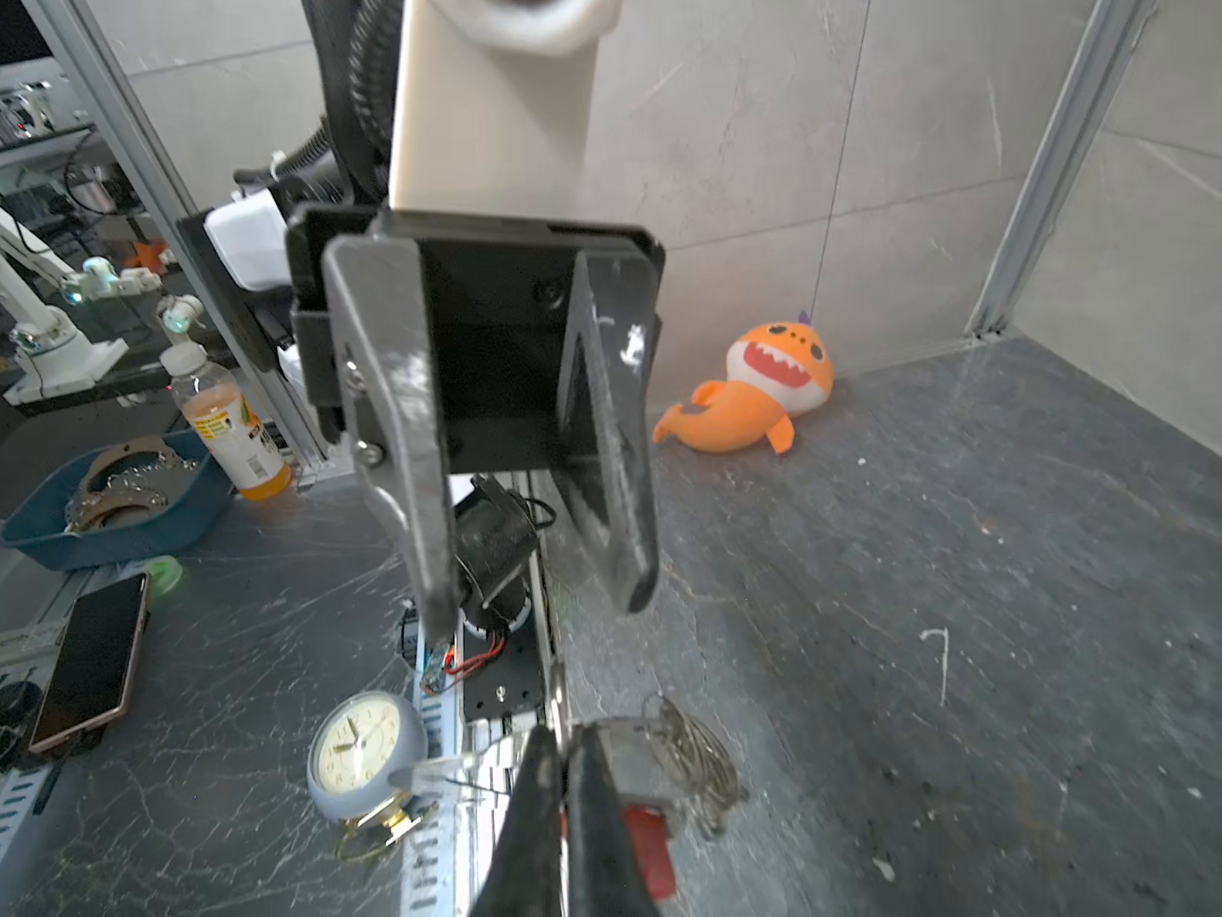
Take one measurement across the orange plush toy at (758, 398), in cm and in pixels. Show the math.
Actual size ≈ 18.6 cm
Endpoints: (705, 452), (818, 339)
Apparent size = √((818 − 705)² + (452 − 339)²) = 160 px
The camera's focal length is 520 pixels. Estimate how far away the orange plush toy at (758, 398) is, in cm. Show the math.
Distance = focal length × actual size / apparent size = 520 × 18.6 / 160 = 60.5 cm
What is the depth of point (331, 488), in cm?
68.5
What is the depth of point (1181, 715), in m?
0.382
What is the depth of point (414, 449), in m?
0.094
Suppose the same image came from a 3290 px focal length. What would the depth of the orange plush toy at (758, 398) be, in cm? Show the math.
Distance = focal length × actual size / apparent size = 3290 × 18.6 / 160 = 382.5 cm
